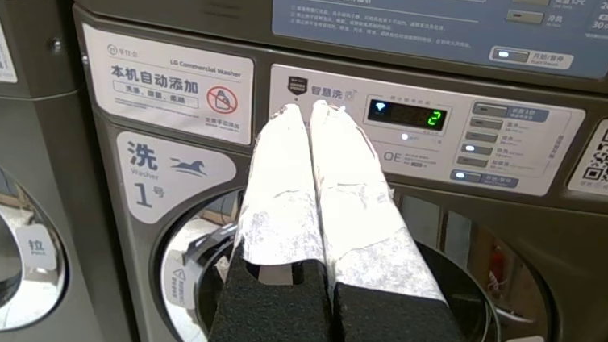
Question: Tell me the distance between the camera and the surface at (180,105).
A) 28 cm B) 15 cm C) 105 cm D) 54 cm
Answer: D

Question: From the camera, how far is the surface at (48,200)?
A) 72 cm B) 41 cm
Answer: A

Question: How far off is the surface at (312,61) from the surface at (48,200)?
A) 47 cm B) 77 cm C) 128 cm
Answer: A

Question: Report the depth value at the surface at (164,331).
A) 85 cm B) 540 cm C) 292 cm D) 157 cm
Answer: A

